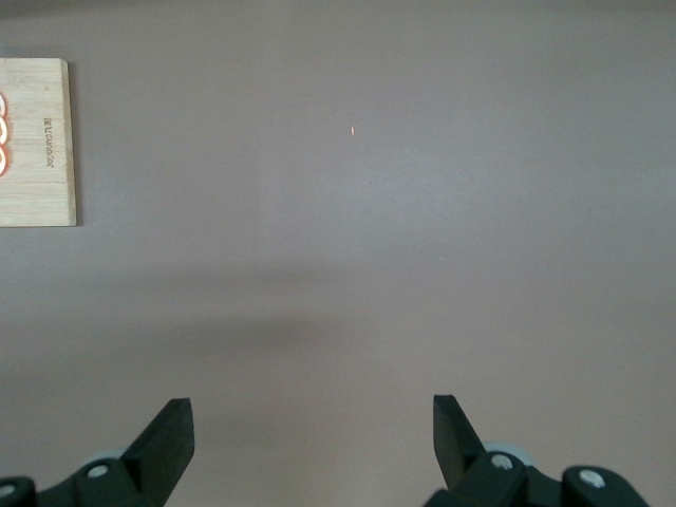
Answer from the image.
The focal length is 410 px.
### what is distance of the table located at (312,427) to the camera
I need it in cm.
About 63.2 centimetres.

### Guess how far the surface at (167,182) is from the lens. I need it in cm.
About 60.3 centimetres.

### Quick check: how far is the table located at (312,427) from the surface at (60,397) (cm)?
About 39.1 centimetres.

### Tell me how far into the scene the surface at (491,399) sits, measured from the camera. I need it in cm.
About 62.9 centimetres.

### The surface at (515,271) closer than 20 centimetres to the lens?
No.

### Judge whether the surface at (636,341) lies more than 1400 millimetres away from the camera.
No.

